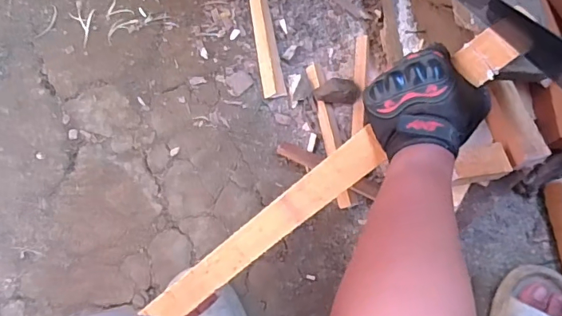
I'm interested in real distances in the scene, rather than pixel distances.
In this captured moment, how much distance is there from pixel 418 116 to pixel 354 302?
21.3 centimetres

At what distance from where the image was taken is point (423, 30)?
2.048 feet

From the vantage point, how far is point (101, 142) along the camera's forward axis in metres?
0.729

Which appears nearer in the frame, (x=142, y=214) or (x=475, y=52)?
(x=475, y=52)

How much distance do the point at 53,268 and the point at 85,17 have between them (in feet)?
1.300

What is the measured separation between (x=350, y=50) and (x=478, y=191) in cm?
28.5

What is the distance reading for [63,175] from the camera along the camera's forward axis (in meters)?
0.727

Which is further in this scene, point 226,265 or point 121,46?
point 121,46

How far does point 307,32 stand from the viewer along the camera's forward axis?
74.2 centimetres

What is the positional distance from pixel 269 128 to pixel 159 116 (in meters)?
0.173

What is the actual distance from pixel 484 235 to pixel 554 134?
0.174 m

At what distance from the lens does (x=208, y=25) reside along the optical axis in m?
0.752

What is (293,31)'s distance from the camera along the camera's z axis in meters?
0.738

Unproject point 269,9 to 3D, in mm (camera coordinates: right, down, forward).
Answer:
(-19, -240, 742)

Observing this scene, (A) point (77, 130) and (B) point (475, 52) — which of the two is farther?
(A) point (77, 130)

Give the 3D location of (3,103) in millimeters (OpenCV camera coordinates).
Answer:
(-441, -88, 746)

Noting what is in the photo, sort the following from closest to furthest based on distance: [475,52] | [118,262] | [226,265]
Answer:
[475,52]
[226,265]
[118,262]

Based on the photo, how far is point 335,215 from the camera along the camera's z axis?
2.313 ft

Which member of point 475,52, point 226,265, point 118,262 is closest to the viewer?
point 475,52

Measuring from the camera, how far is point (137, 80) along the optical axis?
743 millimetres

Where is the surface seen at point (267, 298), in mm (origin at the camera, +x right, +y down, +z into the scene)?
(-20, 200, 692)

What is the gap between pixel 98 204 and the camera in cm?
71.7

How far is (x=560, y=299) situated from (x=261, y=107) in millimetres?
488
